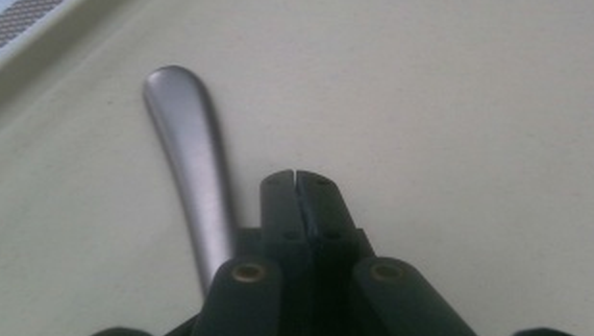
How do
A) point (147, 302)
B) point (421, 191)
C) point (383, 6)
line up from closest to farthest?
point (147, 302) → point (421, 191) → point (383, 6)

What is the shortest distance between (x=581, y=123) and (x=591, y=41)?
3.3 cm

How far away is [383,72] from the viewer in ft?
0.450

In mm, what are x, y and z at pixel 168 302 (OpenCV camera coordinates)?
(-33, 35, 104)

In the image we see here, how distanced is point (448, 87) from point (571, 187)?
0.151 ft

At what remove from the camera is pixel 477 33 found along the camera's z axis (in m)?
0.148

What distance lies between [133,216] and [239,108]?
4.4cm

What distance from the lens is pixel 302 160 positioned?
12.3 centimetres

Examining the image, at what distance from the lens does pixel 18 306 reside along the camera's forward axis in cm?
9.8

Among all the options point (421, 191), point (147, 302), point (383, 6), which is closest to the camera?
point (147, 302)

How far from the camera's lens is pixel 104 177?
112mm

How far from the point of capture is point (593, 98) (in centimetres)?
14.4

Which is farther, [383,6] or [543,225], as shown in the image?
[383,6]

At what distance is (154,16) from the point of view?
13.3cm

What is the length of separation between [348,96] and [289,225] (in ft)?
0.207

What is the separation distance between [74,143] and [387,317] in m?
0.098

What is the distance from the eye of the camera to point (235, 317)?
0.059m

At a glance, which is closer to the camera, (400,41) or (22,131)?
(22,131)

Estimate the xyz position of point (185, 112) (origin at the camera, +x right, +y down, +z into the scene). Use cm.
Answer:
(-3.3, -1.6, 12.2)

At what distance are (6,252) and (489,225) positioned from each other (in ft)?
0.435

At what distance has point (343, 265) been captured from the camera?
0.077 metres

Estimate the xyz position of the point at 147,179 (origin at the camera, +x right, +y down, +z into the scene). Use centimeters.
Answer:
(-4.2, 0.3, 11.4)

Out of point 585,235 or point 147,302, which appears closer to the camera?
point 147,302
